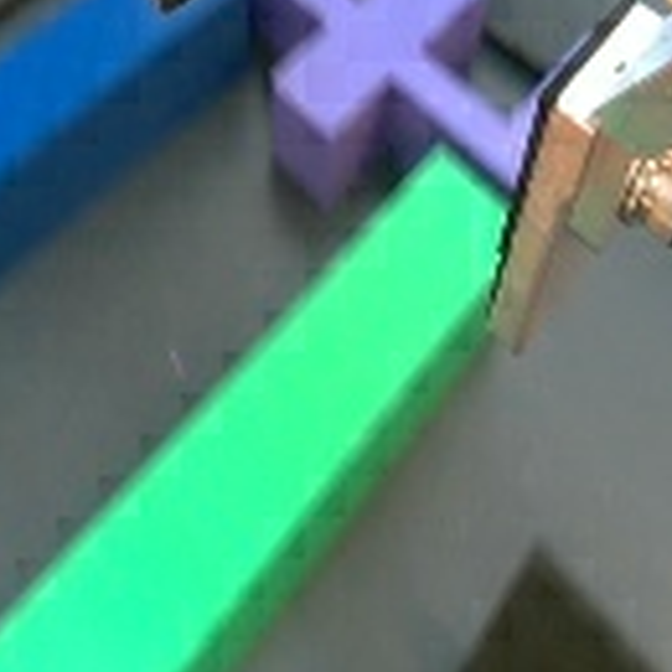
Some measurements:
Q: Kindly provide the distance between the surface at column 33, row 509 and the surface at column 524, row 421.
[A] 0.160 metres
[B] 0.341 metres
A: A
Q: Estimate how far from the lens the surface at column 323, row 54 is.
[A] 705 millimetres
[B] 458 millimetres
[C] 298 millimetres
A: C
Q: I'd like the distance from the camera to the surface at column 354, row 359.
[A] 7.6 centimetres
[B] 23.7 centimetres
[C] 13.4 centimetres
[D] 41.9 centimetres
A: B
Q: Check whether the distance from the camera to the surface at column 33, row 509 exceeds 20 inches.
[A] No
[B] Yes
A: A
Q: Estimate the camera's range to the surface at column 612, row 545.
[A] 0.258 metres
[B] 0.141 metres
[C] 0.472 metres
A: A
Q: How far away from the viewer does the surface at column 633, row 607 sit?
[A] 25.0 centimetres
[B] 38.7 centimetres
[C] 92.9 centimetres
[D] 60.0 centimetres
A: A
